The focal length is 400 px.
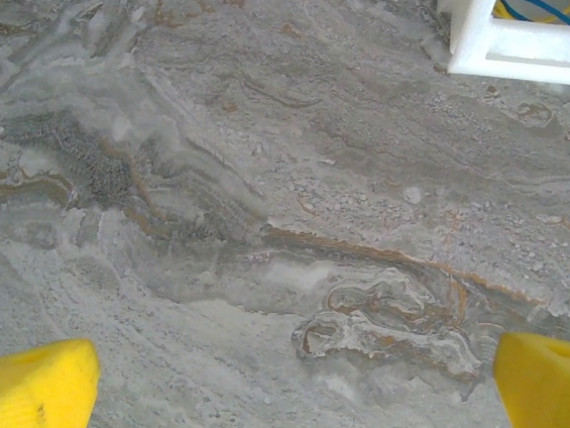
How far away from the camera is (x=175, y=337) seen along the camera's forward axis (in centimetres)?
21.9

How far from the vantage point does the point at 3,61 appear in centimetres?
24.1

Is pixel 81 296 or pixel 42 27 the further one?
pixel 42 27

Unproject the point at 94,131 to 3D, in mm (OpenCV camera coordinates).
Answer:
(-114, -49, 235)

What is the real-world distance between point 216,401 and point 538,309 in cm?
18.8

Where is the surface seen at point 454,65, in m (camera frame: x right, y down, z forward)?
(0.092, -0.081, 0.212)

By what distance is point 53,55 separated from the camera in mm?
242

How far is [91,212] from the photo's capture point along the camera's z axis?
228 millimetres

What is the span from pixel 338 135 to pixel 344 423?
162mm

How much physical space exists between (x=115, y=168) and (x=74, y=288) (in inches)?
2.83

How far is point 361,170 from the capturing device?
9.22 inches

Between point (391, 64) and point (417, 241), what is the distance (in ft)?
0.364

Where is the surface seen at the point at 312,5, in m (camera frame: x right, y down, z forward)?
(0.017, -0.133, 0.249)

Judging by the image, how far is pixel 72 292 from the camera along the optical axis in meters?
0.222

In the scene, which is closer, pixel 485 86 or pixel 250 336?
pixel 250 336

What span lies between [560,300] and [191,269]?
0.212 metres

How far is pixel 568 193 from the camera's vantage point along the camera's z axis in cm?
23.4

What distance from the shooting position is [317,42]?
0.806 feet

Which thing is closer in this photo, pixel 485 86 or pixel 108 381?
pixel 108 381

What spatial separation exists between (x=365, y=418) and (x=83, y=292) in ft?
0.560

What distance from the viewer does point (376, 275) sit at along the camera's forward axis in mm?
225
